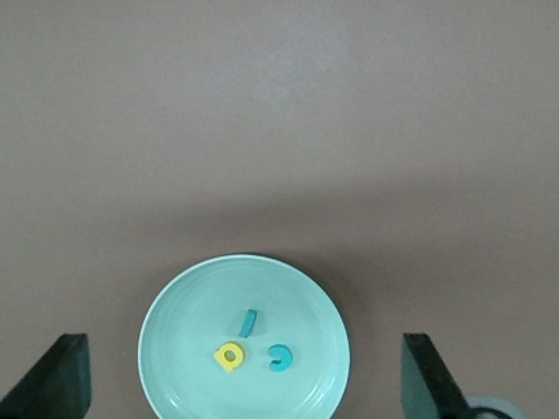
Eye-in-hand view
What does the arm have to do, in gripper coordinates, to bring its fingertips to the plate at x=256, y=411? left by 0.5 in; down by 9.0 in; forward by 13.1 in
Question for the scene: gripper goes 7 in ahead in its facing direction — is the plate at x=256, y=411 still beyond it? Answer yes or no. yes
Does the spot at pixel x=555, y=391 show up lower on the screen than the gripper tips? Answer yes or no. yes
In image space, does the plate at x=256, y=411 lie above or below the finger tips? below
